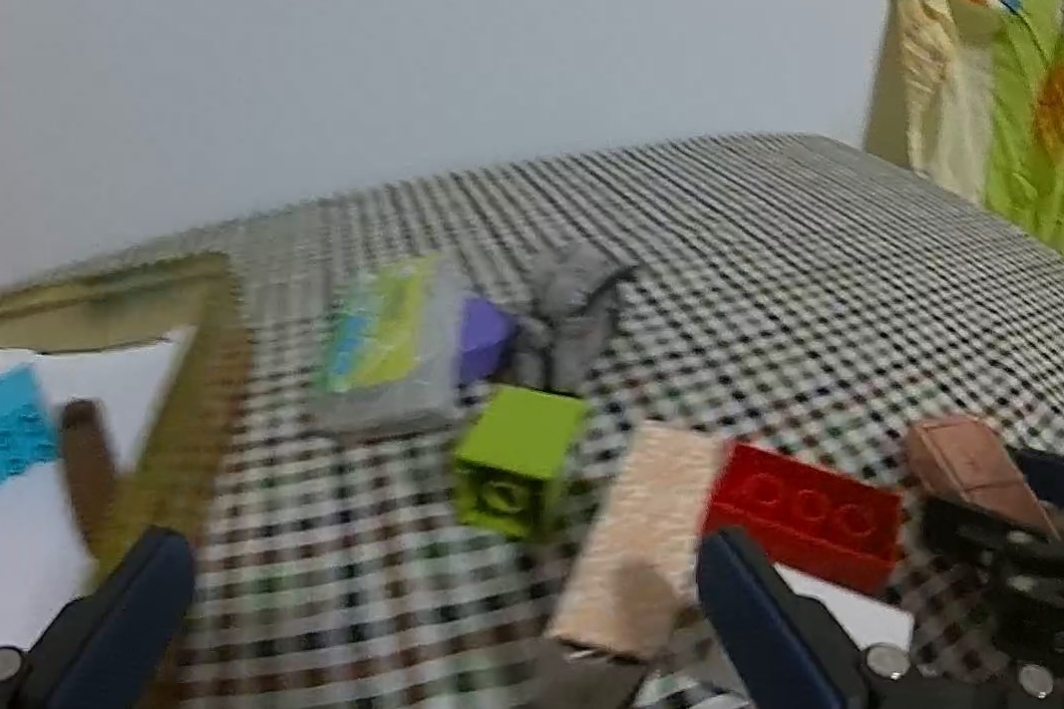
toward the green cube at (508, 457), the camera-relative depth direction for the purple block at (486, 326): closer
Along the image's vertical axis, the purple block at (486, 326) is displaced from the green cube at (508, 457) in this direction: up.
